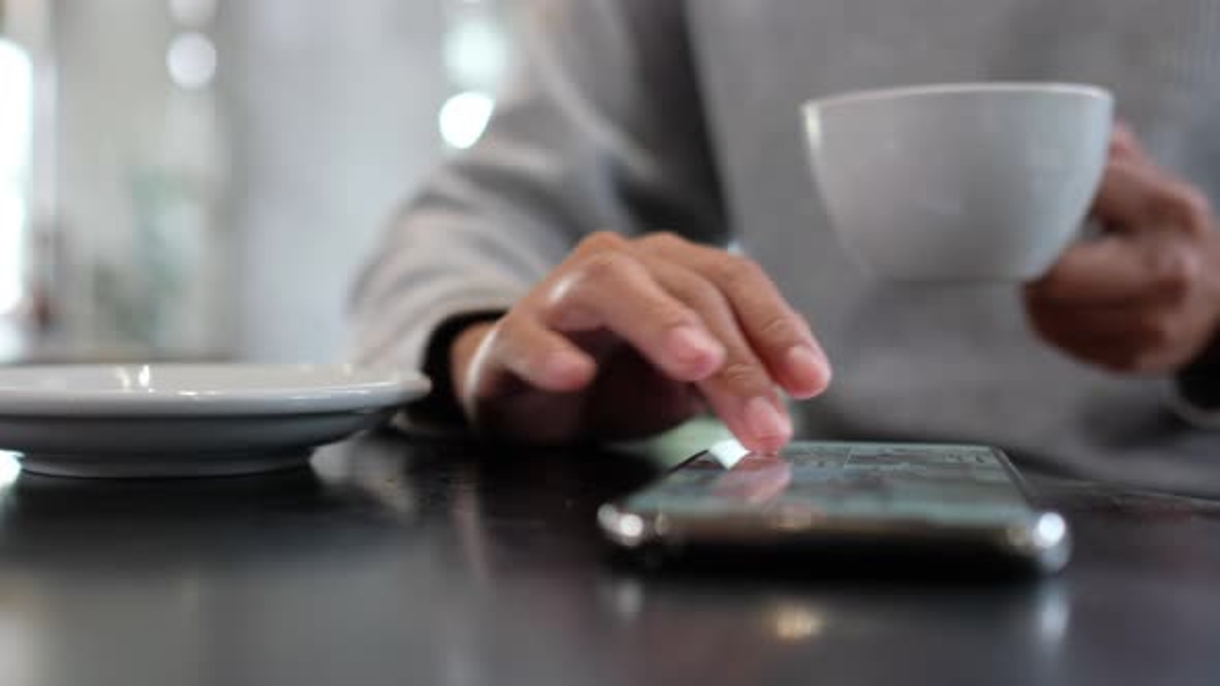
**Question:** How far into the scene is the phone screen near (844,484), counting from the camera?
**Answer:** 33.4cm

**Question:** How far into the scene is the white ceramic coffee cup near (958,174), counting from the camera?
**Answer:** 42.2cm

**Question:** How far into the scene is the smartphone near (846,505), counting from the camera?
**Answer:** 31.1cm

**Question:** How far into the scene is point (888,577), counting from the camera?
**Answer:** 30.5cm

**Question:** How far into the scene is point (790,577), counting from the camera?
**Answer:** 30.5cm

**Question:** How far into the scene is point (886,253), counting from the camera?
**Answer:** 45.0cm

